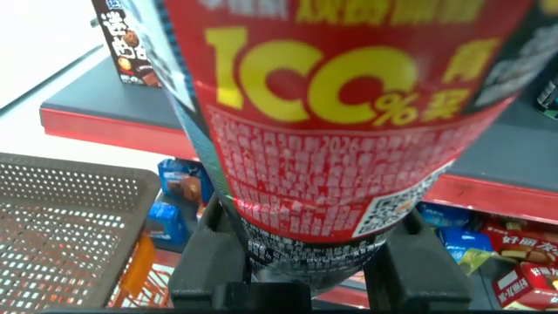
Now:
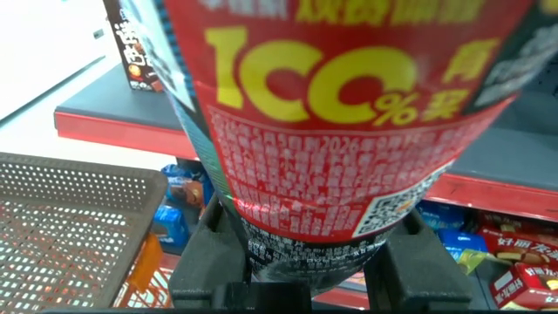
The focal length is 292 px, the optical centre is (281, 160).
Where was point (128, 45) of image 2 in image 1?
[117, 37]
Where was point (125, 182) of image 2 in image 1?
[115, 183]
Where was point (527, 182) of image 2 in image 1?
[540, 184]
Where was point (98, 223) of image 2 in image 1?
[89, 224]
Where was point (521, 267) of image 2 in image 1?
[527, 267]
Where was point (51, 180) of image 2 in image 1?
[40, 180]
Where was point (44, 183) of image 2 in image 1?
[32, 183]
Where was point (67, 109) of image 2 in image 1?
[54, 105]
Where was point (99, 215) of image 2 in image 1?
[90, 215]
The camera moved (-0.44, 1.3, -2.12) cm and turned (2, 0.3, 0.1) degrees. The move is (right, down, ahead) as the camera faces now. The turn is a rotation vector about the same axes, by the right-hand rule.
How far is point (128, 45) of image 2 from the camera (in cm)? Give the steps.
Same point in image 1: (117, 37)
Lens distortion: small
Corrected for the turn = (117, 37) rotated by (-2, -0.3, -0.1) degrees = (117, 49)
Disparity in x = 117 - 128 = -11 px
Pixels from centre = 117 - 281 = -164 px
Depth = (focal length * move right - pixels from centre * move ahead) / disparity = (292 * (-0.44) - (-164) * (-2.12)) / (-11) = (-128.48 - 347.68) / (-11) = -476.16 / (-11) = 43.3 cm
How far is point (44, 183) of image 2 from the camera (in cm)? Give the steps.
Same point in image 1: (32, 183)
Lens distortion: small
Corrected for the turn = (32, 183) rotated by (-2, -0.3, -0.1) degrees = (29, 194)
Disparity in x = 29 - 44 = -15 px
Pixels from centre = 29 - 281 = -252 px
Depth = (focal length * move right - pixels from centre * move ahead) / disparity = (292 * (-0.44) - (-252) * (-2.12)) / (-15) = (-128.48 - 534.24) / (-15) = -662.72 / (-15) = 44.2 cm
